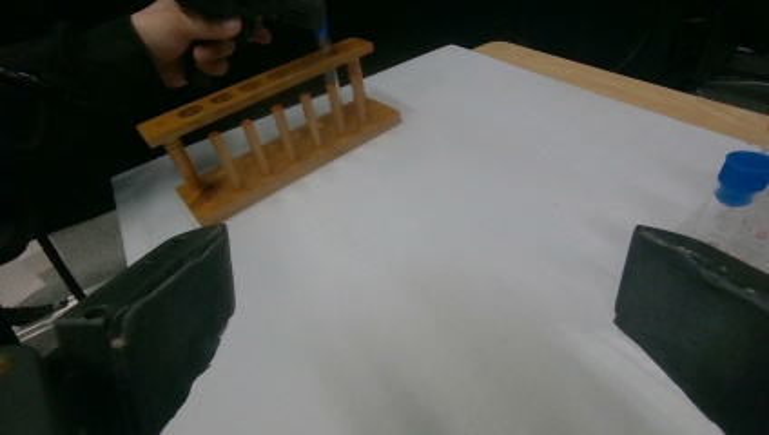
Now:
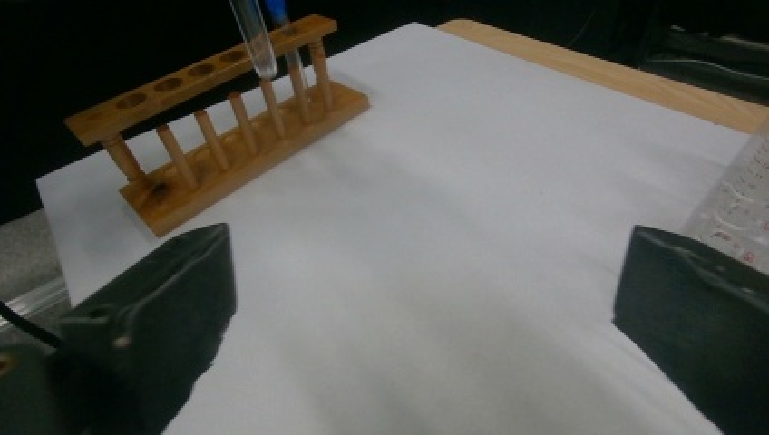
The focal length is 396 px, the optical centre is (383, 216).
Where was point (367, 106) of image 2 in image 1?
[399, 120]
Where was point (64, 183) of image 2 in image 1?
[133, 182]
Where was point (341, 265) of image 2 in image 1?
[361, 261]
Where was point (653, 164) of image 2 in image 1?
[675, 180]
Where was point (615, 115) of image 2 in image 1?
[641, 132]
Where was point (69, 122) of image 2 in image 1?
[140, 127]
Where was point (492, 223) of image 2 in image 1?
[505, 230]
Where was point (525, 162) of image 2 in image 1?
[544, 175]
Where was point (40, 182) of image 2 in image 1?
[114, 180]
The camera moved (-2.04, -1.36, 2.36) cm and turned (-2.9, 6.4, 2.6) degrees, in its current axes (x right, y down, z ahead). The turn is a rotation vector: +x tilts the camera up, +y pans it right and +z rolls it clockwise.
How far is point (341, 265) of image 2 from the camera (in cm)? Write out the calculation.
In image 1: (361, 261)
Lens distortion: small
Corrected for the turn = (361, 261) rotated by (2.9, -6.4, -2.6) degrees = (318, 243)
Disparity in x = 318 − 341 = -23 px
Pixels from centre = 318 − 383 = -65 px
Depth = (focal length × move right − pixels from centre × move ahead) / disparity = (396 × (-2.04) − (-65) × 2.36) / (-23) = (-807.84 − (-153.4)) / (-23) = -654.44 / (-23) = 28.5 cm
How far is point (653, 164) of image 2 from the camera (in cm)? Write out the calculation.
In image 1: (675, 180)
Lens distortion: small
Corrected for the turn = (675, 180) rotated by (2.9, -6.4, -2.6) degrees = (611, 152)
Disparity in x = 611 − 653 = -42 px
Pixels from centre = 611 − 383 = 228 px
Depth = (focal length × move right − pixels from centre × move ahead) / disparity = (396 × (-2.04) − 228 × 2.36) / (-42) = (-807.84 − 538.08) / (-42) = -1345.92 / (-42) = 32.0 cm
